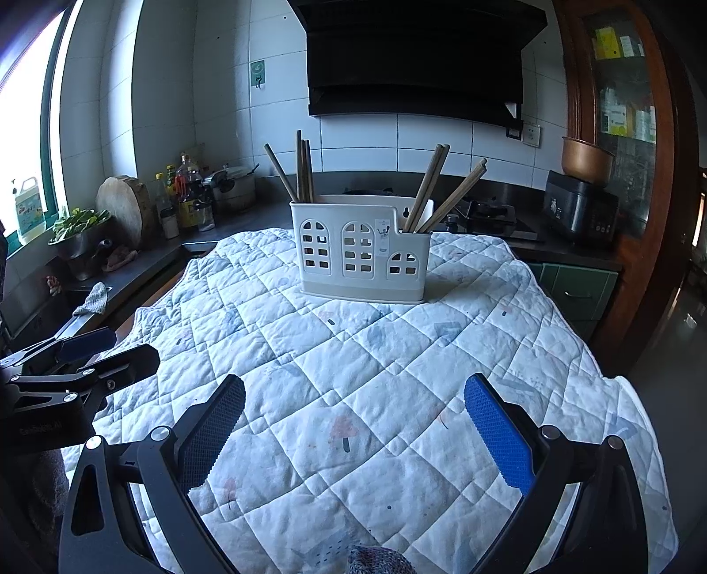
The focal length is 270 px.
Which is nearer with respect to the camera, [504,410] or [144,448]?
[144,448]

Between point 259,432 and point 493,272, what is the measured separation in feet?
1.54

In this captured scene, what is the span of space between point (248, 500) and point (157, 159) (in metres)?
1.24

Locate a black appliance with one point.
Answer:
[579,207]

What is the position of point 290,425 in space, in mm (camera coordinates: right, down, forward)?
(-56, 114, 227)

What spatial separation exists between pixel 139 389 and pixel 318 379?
230 mm

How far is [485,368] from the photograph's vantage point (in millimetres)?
279

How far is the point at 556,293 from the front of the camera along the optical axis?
2.298ft

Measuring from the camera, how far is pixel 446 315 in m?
0.37

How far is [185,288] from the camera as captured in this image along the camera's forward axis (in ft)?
1.47

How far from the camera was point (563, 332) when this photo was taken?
31.0cm

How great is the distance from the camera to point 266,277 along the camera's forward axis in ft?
1.55

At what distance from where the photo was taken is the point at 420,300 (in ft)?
1.30

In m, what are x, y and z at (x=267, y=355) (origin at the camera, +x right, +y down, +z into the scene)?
(-0.101, 0.065, 0.307)

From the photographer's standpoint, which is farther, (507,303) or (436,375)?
(507,303)

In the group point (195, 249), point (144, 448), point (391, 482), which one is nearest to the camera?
point (144, 448)

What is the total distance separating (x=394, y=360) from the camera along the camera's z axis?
0.30 meters

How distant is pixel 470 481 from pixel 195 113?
1.60 meters
